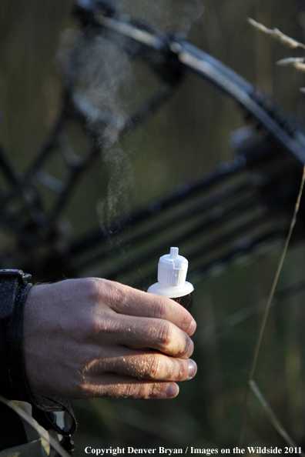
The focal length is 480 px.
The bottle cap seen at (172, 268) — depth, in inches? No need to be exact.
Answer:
14 inches.
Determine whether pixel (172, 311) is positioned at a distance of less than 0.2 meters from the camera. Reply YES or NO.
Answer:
NO.
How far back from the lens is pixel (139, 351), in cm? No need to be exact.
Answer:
34 centimeters.
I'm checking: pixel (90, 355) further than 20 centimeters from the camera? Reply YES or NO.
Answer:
YES.
